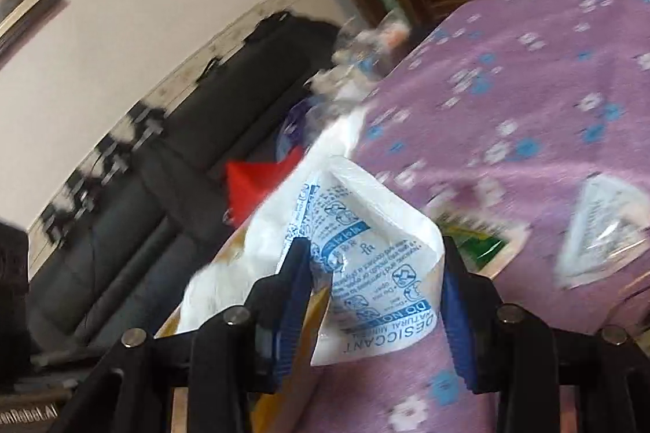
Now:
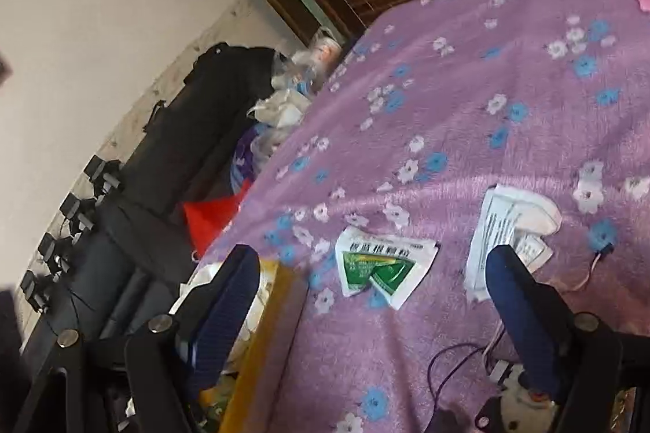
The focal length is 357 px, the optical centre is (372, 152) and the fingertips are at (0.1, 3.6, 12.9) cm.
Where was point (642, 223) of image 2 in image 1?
out of view
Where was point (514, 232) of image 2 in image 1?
[618, 220]
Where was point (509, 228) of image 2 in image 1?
[612, 215]
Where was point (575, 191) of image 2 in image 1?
out of view
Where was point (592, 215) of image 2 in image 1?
out of view
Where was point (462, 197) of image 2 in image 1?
[562, 182]
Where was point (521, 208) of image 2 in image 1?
[626, 198]
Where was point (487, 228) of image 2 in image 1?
[590, 213]
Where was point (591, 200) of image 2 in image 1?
out of view
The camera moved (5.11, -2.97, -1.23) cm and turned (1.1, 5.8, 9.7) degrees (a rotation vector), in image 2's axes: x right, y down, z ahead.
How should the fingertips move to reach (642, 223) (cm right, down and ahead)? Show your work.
Same point in image 1: out of view, so can't triangulate
Estimated depth ≈ 16.6 cm
Right of the camera ≈ 16.2 cm
Down from the camera ≈ 4.3 cm
From the fingertips = (right, down, depth) − fingertips = (16.2, 4.3, 16.6) − (0.1, 3.6, 12.9) = (16.1, 0.7, 3.7) cm
Between the fingers? no
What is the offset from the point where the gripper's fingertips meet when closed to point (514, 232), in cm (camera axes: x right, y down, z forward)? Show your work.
Same point in image 1: (618, 220)
Lens distortion: too large to triangulate
Estimated depth ≈ 21.2 cm
Right of the camera ≈ 9.1 cm
Down from the camera ≈ 5.2 cm
From the fingertips = (right, down, depth) − fingertips = (9.1, 5.2, 21.2) − (0.1, 3.6, 12.9) = (9.0, 1.6, 8.3) cm
Between the fingers? no
